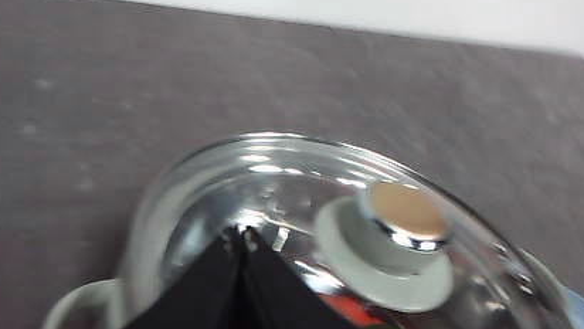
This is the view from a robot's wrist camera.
| forward end effector travel left to the lid | 12.8 centimeters |
| required lateral move for the lid | Right |
